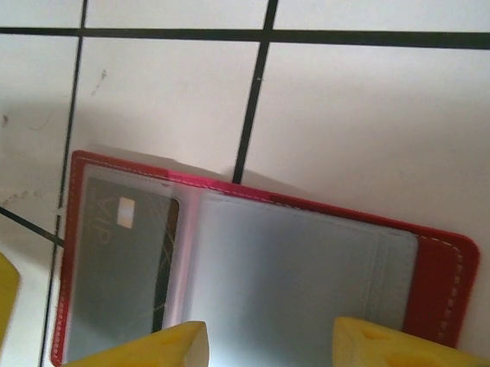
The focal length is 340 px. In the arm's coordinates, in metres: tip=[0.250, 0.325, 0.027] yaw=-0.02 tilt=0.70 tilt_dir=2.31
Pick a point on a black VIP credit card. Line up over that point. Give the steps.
Black VIP credit card: pixel (128, 224)
Going straight down, the gripper lands at: (288, 326)
Error right in the image ~ -0.070 m
Error up in the image ~ 0.031 m
Image right, in the arm's axes = (cos(yaw), sin(yaw)) = (cos(-0.02), sin(-0.02)) = (1.000, -0.020)
Image up, in the arm's axes = (-sin(yaw), cos(yaw)) = (0.020, 1.000)
Move = error right * image right + error up * image up = -0.070 * (1.000, -0.020) + 0.031 * (0.020, 1.000) = (-0.069, 0.032) m
New position = tip + move = (0.250, 0.325) + (-0.069, 0.032) = (0.181, 0.357) m
Length of the move = sqrt((-0.069)**2 + 0.032**2) = 0.076 m
Lined up to begin with (within 0.02 m)? 0.076 >= 0.02, so no
